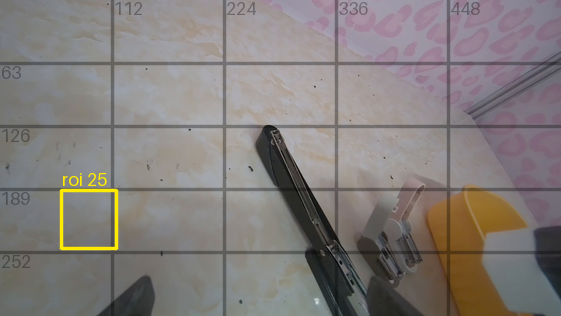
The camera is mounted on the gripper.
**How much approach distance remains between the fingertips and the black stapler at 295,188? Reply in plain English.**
Measured along the approach axis, the fingertips are short of the black stapler at 295,188 by 14.2 centimetres.

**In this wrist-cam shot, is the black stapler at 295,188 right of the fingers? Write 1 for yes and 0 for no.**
1

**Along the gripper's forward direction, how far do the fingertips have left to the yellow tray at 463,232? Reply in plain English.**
The approach-axis offset between the TCP and the yellow tray at 463,232 is 16.3 centimetres.

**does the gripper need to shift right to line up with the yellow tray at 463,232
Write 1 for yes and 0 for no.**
1

